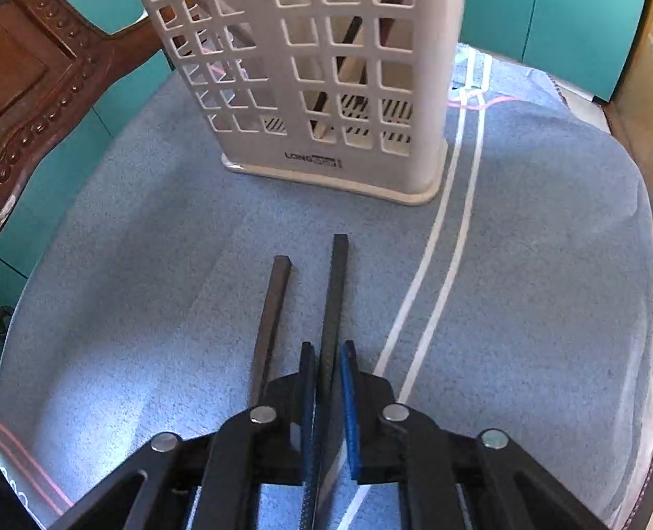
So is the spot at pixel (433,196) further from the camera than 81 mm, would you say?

Yes.

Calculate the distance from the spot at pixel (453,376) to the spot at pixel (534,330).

42 mm.

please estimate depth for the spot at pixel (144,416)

115 mm.

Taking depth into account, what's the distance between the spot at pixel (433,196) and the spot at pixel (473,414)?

102 mm.

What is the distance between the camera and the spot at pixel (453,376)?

111 mm.

